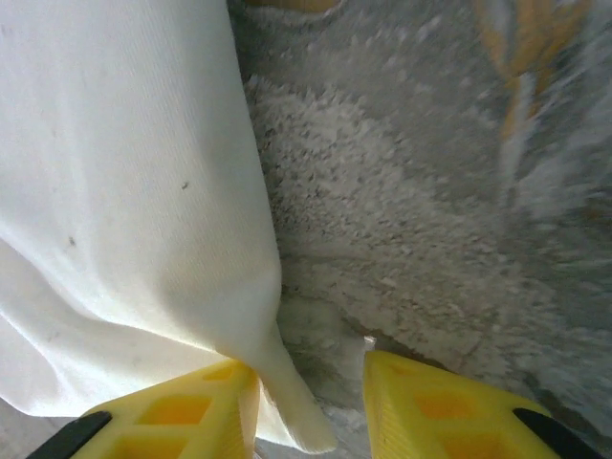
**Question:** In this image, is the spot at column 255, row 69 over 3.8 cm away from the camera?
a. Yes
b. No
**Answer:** a. Yes

